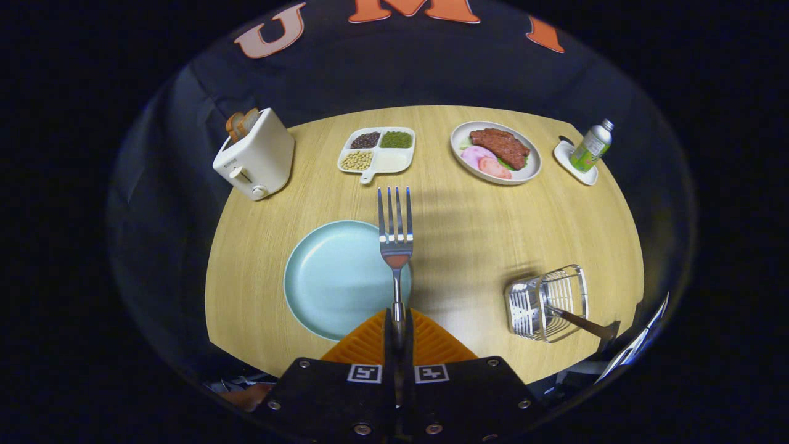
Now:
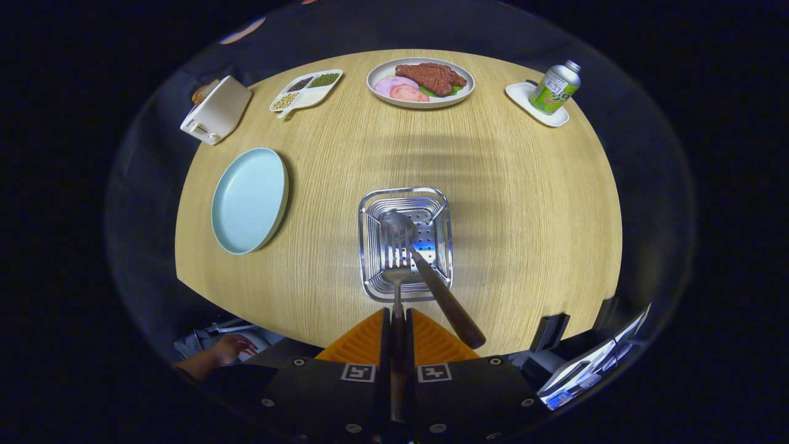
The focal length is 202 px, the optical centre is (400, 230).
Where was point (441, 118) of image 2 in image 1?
[524, 193]
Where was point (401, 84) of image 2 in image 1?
[484, 156]
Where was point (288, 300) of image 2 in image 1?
hidden
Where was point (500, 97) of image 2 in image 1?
[552, 165]
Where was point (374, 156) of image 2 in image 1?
[485, 234]
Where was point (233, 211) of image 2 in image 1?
[318, 292]
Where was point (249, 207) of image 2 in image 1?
[346, 288]
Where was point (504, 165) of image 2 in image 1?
[572, 229]
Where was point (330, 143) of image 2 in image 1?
[436, 219]
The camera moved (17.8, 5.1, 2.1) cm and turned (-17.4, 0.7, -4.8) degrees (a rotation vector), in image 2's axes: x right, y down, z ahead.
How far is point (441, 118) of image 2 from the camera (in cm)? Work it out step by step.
Same point in image 1: (524, 193)
Lens distortion: too large to triangulate
Estimated depth ~ 27.7 cm
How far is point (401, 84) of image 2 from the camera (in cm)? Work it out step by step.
Same point in image 1: (484, 156)
Lens distortion: too large to triangulate
Estimated depth ~ 27.7 cm
